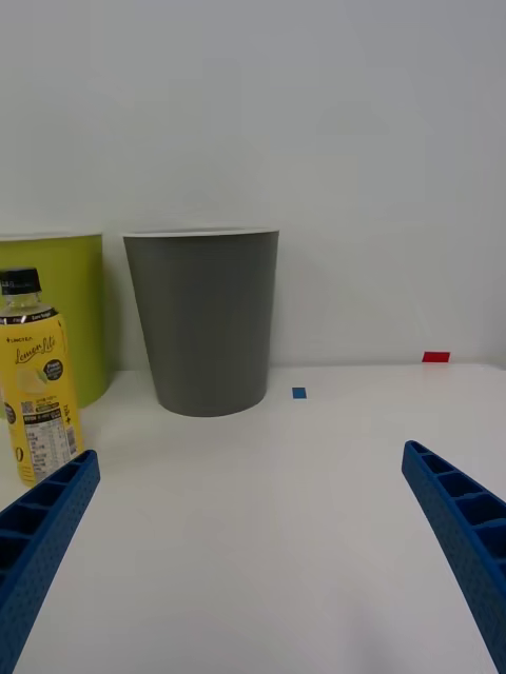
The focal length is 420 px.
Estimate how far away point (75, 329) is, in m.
0.523
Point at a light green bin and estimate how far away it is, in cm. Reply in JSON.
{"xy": [75, 315], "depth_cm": 51.8}
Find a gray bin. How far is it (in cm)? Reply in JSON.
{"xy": [205, 321], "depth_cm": 48.4}
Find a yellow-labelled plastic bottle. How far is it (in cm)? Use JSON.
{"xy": [35, 380], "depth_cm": 36.6}
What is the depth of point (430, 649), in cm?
24.5
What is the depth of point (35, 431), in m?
0.377
